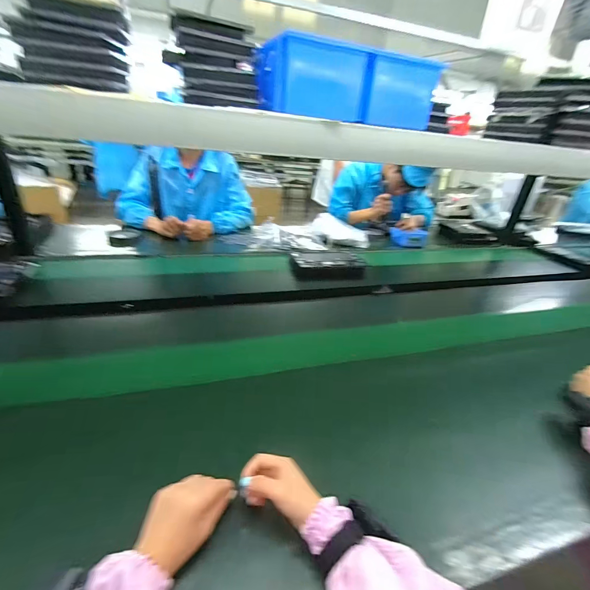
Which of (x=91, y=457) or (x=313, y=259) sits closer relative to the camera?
(x=91, y=457)

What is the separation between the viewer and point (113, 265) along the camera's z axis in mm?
1129

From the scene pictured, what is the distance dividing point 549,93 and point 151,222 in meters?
1.390

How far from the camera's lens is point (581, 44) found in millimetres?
1121

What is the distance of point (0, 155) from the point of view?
823 millimetres

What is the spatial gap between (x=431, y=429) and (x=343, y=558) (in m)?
0.344

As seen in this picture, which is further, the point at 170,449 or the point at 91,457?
the point at 170,449

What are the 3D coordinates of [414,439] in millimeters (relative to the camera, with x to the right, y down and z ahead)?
(229, 277, 616)

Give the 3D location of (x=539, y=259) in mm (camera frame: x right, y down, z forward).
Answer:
(1142, -164, 1506)

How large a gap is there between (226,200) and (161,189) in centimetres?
26.6

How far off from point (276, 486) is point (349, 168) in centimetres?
148.0

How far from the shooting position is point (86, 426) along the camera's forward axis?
0.633 m

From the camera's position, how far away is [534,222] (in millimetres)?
1923

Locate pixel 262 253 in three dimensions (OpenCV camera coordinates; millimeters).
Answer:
(-125, -163, 1257)

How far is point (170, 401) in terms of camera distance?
77.1cm

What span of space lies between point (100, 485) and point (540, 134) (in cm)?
147.6

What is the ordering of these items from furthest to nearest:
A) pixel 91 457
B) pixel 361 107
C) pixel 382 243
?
pixel 382 243 → pixel 361 107 → pixel 91 457

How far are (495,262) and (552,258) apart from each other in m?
0.228

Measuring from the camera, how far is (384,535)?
386 millimetres

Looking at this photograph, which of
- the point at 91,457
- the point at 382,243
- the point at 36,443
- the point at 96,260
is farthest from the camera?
the point at 382,243

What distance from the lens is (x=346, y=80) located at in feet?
2.262

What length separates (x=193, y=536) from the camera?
36.5cm

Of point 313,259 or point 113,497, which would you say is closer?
point 113,497
